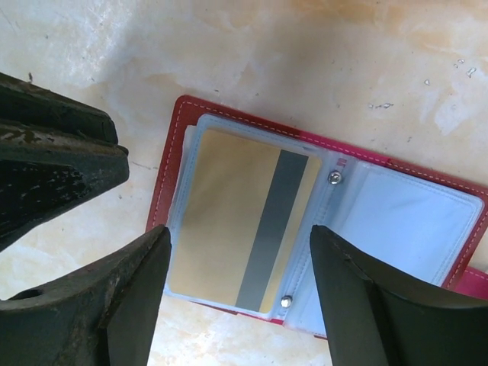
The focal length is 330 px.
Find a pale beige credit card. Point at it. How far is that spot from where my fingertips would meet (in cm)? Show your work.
Where the fingertips would meet: at (241, 230), depth ≈ 14.9 cm
Pale beige credit card: at (253, 181), depth ≈ 15.7 cm
Forward = object depth − fingertip depth = 15.7 − 14.9 = 0.8 cm
Right of the fingertips ≈ 0.5 cm
Down from the fingertips ≈ -2.2 cm
Total distance = √(forward² + right² + down²) = √(0.8² + 0.5² + (-2.2)²) = 2.4 cm
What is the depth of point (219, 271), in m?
0.173
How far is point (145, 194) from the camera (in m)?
0.164
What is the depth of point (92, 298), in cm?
7.4
